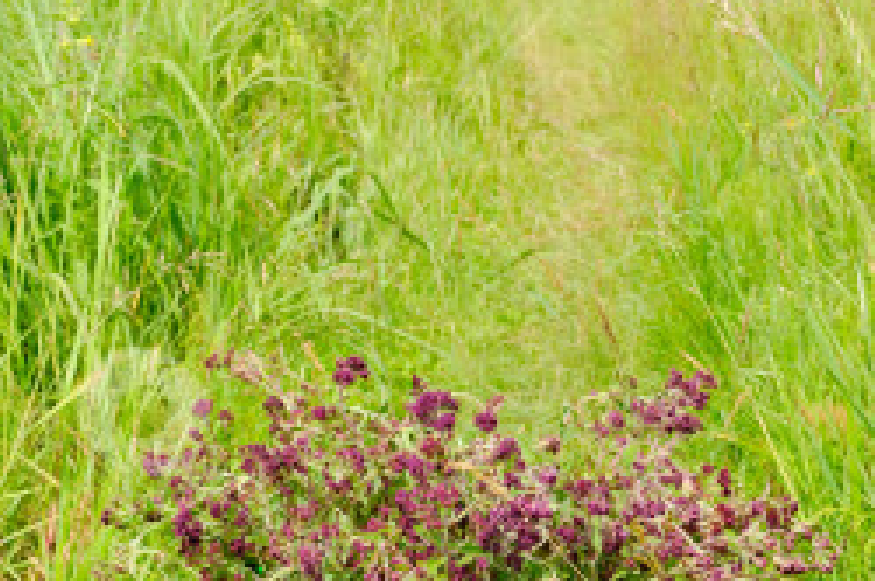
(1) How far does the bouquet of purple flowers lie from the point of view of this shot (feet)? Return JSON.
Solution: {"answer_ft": 4.1}
